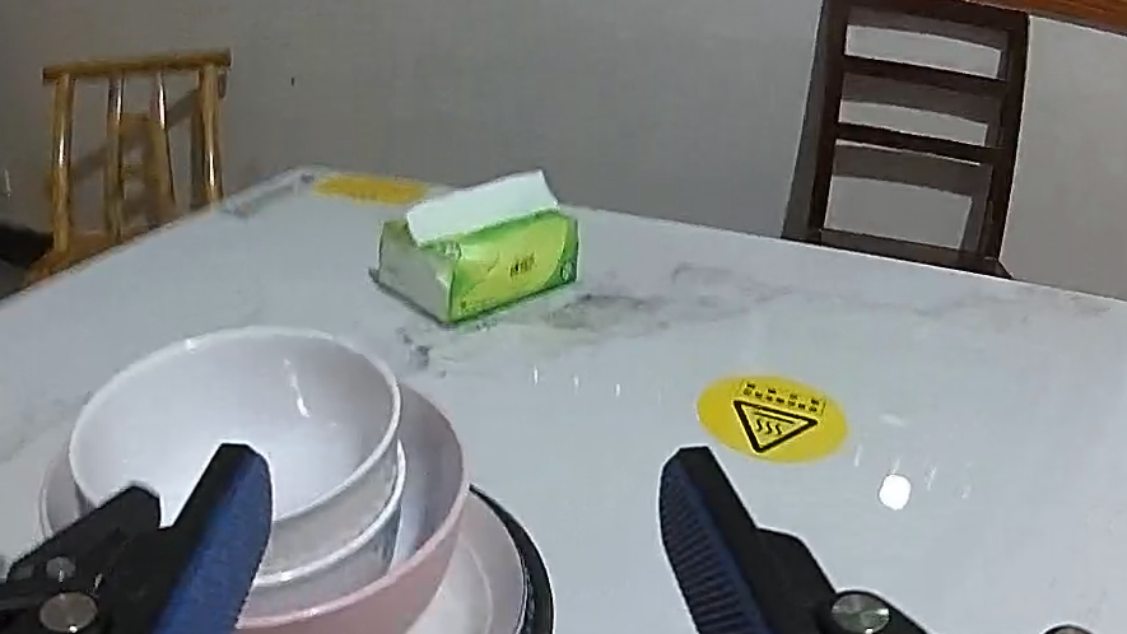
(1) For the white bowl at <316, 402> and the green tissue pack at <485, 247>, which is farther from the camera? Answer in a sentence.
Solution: In terms of distance to the camera, between the white bowl at <316, 402> and the green tissue pack at <485, 247> the larger belongs to the green tissue pack.
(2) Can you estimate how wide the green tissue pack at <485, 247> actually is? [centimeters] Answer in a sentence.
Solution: The green tissue pack at <485, 247> has a width of 9.5 cm.
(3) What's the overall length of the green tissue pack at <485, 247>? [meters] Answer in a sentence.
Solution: Judging from the image, the green tissue pack at <485, 247> is about 0.162 m long.
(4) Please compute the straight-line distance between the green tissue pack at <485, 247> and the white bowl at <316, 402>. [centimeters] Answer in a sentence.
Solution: Measured in 3D, the distance from the green tissue pack at <485, 247> to the white bowl at <316, 402> is 29.8 cm.
